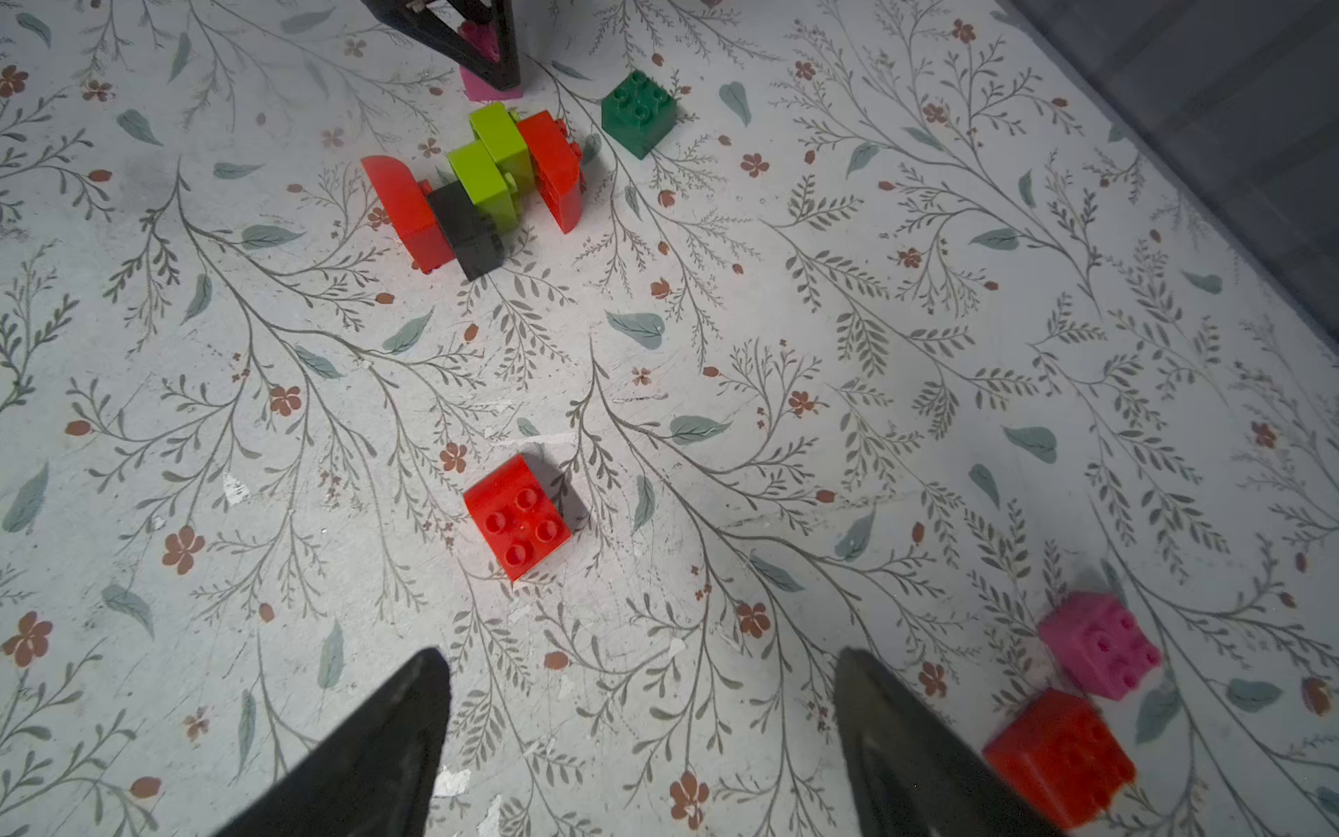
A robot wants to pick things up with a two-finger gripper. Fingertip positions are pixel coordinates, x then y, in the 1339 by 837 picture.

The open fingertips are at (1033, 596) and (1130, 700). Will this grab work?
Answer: Yes

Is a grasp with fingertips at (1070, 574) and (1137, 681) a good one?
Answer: Yes

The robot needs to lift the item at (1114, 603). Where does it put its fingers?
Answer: [[1036, 591], [1128, 704]]

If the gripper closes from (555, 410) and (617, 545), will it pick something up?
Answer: No

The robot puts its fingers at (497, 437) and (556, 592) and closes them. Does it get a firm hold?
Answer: Yes

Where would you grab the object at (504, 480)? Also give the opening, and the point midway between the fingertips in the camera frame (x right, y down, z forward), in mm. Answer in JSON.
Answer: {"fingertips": [[470, 553], [567, 479]], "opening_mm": 54, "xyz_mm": [-61, 47, 224]}

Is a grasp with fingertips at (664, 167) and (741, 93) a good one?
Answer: No

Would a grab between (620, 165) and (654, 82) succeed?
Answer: Yes

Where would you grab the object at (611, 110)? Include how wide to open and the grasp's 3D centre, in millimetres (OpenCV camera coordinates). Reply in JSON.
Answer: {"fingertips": [[591, 155], [674, 83]], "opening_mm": 74, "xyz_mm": [-9, -166, 285]}

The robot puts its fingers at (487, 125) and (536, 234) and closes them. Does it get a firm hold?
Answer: Yes

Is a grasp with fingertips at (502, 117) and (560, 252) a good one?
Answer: Yes

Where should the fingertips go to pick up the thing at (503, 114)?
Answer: [[459, 142], [526, 259]]

